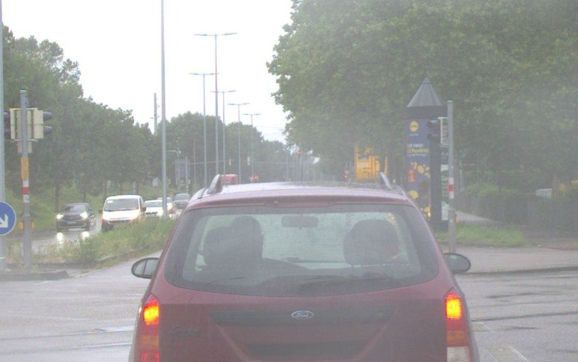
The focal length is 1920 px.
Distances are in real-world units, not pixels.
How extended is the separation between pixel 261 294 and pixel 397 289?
0.59 m

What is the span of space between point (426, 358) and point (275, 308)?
679mm

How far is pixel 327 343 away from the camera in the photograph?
26.9 ft

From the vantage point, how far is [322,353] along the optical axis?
26.9 ft

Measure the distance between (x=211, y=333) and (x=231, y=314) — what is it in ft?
0.41

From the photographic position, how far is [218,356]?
818 cm

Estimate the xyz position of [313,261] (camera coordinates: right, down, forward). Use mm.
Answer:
(106, 339, 8200)

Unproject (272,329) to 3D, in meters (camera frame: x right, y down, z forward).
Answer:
(-0.07, 0.63, 8.14)

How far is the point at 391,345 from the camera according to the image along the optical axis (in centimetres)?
819

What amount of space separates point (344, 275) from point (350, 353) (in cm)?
34

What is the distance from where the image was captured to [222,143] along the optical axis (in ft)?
27.1

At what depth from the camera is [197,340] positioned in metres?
8.20

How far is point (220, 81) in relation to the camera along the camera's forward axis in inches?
323

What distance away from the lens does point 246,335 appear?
8.17 m

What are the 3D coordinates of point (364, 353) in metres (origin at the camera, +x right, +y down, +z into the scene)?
(0.32, 0.73, 8.16)

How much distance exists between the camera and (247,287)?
8372 mm
